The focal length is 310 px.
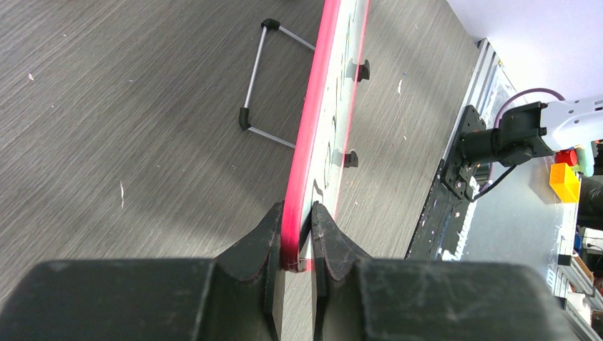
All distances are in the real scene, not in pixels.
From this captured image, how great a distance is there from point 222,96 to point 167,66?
6.4 cm

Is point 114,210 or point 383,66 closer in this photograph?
point 114,210

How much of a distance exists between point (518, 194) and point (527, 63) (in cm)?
31.1

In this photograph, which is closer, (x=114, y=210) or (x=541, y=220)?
(x=114, y=210)

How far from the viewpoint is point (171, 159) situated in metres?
0.32

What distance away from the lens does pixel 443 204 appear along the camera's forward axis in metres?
0.55

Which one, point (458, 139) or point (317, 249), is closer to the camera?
point (317, 249)

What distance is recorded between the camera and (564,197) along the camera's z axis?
2.728 ft

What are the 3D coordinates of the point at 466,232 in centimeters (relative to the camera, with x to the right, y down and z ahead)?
(31.3, 11.8, 58.2)

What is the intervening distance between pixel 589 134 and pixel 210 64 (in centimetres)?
51.4

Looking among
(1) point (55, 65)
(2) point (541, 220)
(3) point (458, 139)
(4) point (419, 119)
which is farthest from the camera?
(2) point (541, 220)

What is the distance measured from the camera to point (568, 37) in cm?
64.6

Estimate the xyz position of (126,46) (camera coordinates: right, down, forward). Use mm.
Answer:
(-175, -124, 306)

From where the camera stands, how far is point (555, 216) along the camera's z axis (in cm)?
81.8

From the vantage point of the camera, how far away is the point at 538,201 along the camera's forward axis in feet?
2.54

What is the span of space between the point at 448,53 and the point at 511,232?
0.41 m

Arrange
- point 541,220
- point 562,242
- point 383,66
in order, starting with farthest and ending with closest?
point 562,242, point 541,220, point 383,66

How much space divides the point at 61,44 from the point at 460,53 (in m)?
0.69

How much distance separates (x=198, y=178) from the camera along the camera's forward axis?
0.33 m

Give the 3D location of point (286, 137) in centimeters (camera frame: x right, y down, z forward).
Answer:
(-1.9, -4.2, 39.5)

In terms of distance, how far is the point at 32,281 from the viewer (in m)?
0.03

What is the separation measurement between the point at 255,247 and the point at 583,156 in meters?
1.12

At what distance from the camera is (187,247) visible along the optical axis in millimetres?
314
